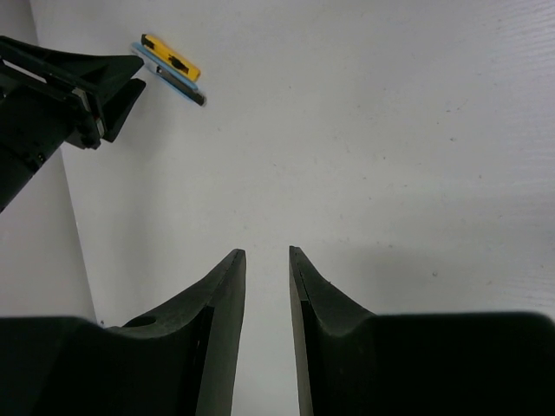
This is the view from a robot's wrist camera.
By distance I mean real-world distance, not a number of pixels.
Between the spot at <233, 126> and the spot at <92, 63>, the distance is 15.3 cm.
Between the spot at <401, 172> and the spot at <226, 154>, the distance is 17.7 cm.
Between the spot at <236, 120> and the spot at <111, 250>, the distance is 37.4 cm.
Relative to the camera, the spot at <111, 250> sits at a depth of 57.0 cm.
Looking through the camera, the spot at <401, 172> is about 23.5 cm away.
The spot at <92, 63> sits 33.2 cm from the camera.
